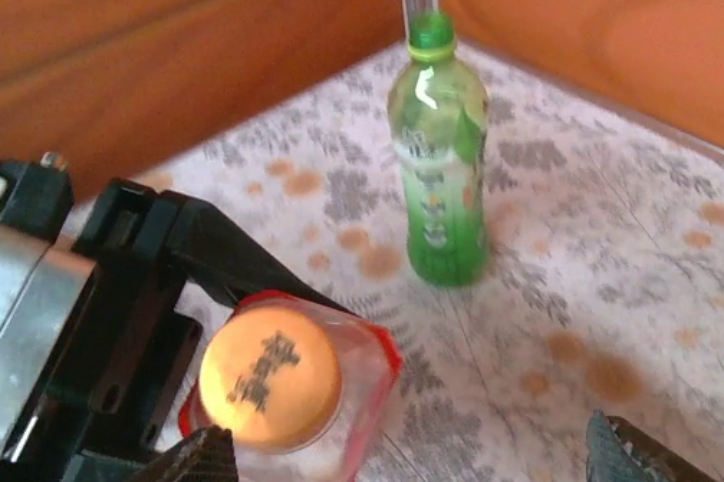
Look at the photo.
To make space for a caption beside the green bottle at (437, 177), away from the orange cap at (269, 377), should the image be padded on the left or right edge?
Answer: Right.
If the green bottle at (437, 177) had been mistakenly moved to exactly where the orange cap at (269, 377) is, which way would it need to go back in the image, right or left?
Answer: Right.
